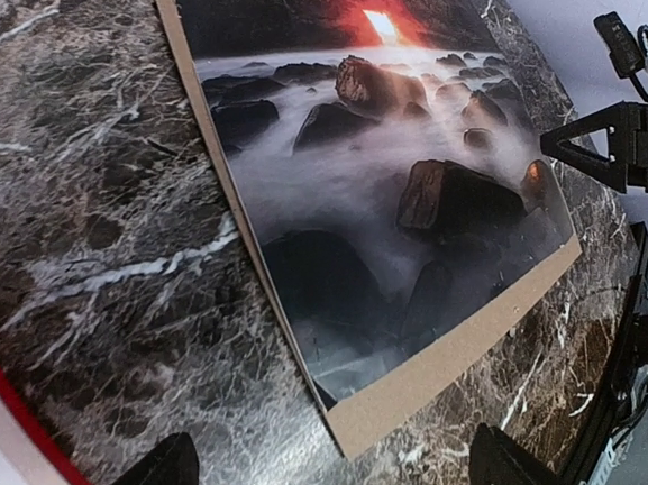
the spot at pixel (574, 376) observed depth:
29cm
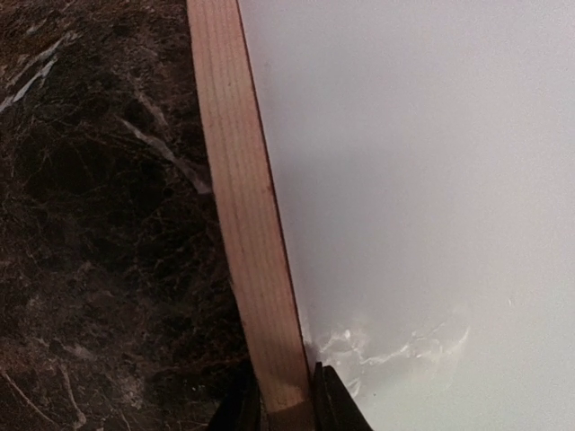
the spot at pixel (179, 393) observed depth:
10cm
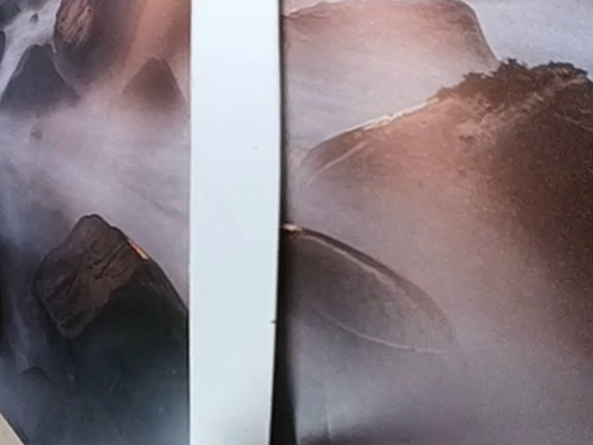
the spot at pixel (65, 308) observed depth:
14cm
